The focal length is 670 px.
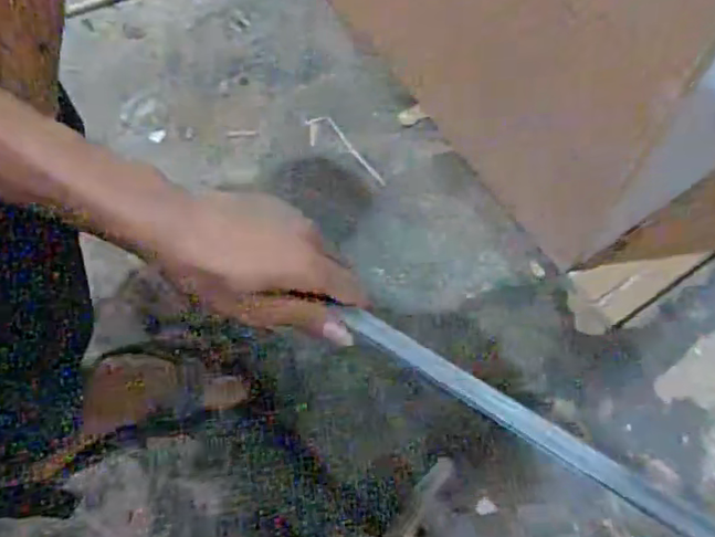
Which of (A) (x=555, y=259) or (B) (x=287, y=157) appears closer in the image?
(A) (x=555, y=259)

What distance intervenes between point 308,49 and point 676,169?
0.451 meters

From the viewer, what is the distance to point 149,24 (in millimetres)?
846

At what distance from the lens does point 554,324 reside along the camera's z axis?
0.670 metres

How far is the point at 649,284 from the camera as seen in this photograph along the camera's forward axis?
0.667 metres

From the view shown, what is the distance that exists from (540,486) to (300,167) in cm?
42.5

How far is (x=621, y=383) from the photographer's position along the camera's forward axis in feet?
2.078

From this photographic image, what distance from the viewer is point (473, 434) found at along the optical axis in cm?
63.1

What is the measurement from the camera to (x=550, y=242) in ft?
2.277

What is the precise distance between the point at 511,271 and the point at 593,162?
15.2 centimetres

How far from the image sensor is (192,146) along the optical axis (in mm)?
768

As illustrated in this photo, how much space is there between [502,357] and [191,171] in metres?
0.391

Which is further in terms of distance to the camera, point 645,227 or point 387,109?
point 387,109

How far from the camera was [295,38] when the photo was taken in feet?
2.742

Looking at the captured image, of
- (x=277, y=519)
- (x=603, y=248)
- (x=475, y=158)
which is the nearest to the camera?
(x=277, y=519)

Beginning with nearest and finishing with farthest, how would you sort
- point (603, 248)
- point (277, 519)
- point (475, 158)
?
point (277, 519) → point (603, 248) → point (475, 158)

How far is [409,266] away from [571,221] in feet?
0.584

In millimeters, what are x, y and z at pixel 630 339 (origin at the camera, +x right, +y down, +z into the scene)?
(273, 71, 650)

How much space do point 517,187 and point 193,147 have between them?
36.2cm

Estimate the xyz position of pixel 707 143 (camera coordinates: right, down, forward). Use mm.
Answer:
(384, -137, 713)

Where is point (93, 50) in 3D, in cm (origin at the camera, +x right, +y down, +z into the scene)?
(-31.2, -25.9, 82.9)

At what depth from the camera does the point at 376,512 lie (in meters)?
0.618

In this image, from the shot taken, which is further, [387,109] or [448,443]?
[387,109]
